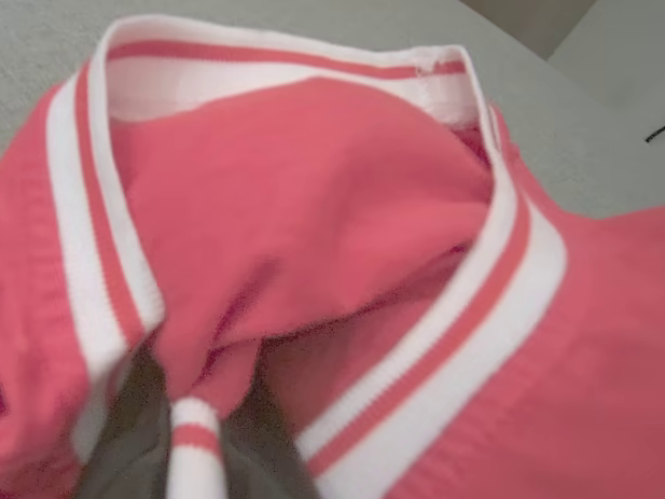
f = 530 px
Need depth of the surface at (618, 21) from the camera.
The camera is 937 mm from the surface at (618, 21).

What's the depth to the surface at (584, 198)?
Depth: 337 mm.

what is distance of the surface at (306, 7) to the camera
Maybe 349 mm.

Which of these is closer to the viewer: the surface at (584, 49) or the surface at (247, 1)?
The surface at (247, 1).

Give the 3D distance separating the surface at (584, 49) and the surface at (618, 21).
Just about 53 mm.

